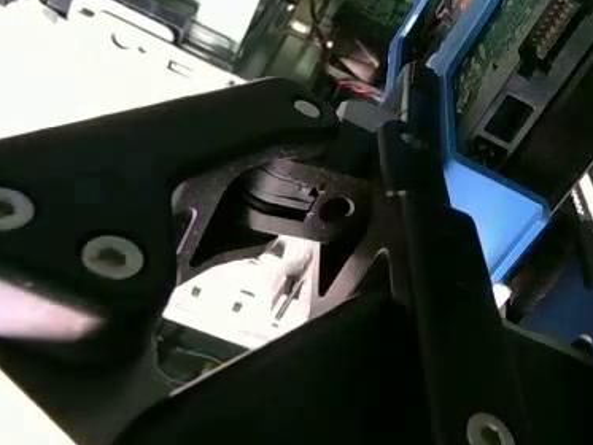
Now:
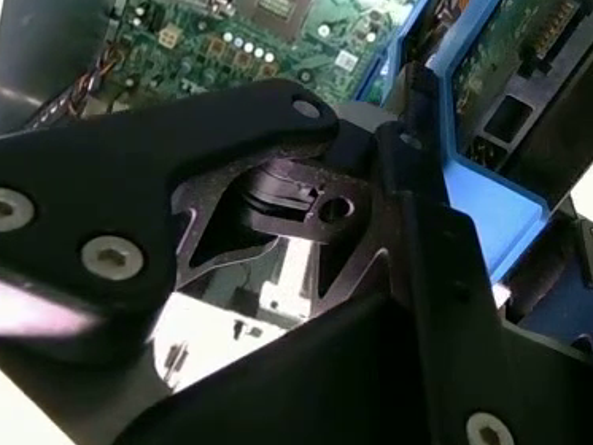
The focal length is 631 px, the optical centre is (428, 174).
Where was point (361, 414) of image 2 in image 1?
on the gripper
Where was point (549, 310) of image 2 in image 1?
on the gripper
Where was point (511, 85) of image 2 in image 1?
moved
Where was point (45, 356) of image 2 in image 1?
on the gripper
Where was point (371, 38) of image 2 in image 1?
out of view
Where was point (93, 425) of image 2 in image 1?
on the gripper
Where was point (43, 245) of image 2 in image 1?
on the gripper
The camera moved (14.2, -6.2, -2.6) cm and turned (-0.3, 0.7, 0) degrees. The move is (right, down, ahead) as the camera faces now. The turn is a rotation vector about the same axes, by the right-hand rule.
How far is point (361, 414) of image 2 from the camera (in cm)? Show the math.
In image 1: it moves with the camera, so can't triangulate
Estimated depth ≈ 6.9 cm
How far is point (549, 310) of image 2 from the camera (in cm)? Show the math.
In image 1: it moves with the camera, so can't triangulate
Estimated depth ≈ 12.1 cm
